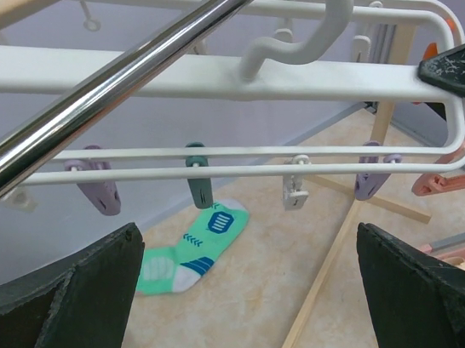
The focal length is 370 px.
Input: Relative to my gripper, is the purple clip near (x=100, y=191) on the left or the right?
Output: left
Input: Sideways distance, fingertips to the teal clip near (x=198, y=162)?
Output: left: 2.7 cm
Input: how far till the fingertips are even with the purple clip near (x=100, y=191)
Output: about 4.4 cm
Input: What distance along the pointing axis separates the jaws from the teal clip near (x=198, y=162)?
Output: about 5.8 cm
